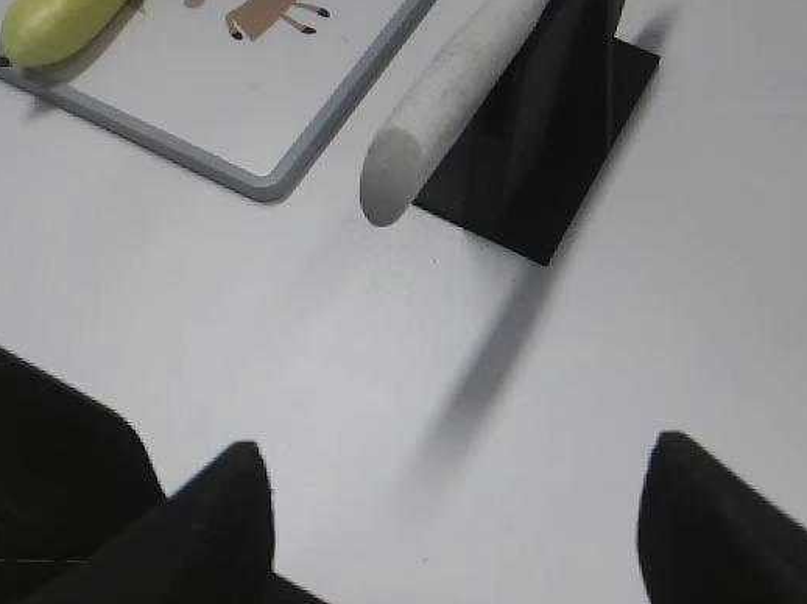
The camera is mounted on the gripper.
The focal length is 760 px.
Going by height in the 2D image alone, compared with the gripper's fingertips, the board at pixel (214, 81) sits higher.
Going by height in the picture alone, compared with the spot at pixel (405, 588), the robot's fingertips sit higher.
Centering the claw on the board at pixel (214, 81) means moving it 123 mm to the left and 30 mm up.
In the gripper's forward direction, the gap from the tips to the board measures 325 mm.
